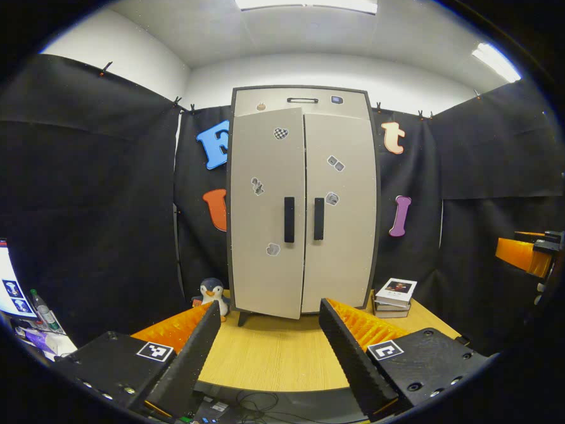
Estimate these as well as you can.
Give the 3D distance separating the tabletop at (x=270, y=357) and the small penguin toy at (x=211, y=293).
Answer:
Approx. 30.8cm.
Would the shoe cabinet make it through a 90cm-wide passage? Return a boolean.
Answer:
True
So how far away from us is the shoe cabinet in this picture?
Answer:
Approx. 43.8cm.
